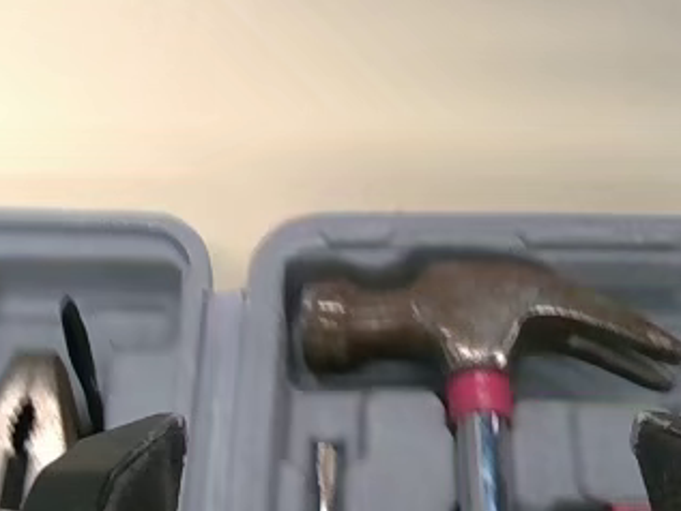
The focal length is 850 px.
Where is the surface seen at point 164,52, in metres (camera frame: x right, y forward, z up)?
(-0.049, 0.242, 0.055)

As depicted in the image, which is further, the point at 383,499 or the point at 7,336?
the point at 7,336

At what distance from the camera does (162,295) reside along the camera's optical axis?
0.188m

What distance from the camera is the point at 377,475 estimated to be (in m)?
0.160

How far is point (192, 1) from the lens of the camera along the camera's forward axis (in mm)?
254

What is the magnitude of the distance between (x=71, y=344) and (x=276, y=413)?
0.042 metres

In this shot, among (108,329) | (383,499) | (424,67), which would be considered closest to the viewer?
(383,499)

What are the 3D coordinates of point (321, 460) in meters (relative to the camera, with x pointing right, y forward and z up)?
(-0.004, 0.162, -0.040)

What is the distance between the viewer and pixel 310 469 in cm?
16.1

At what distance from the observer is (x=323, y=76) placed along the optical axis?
23.6cm

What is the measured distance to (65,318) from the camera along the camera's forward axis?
0.165 metres

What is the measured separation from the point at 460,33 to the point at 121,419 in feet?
0.471

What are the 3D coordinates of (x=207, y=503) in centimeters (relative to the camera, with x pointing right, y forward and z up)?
(-2.5, 15.4, -4.6)

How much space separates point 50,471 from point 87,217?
118 millimetres

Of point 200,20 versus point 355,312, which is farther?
point 200,20

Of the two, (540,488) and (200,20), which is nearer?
(540,488)

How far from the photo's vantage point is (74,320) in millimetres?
165

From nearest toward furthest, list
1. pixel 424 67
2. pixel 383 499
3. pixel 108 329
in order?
pixel 383 499, pixel 108 329, pixel 424 67

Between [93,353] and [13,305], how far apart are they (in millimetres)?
24

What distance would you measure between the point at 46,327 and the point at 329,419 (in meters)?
0.067

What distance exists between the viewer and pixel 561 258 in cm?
18.5

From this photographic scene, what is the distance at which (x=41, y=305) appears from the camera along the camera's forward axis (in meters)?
0.188

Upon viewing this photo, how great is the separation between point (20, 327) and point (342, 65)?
111 millimetres
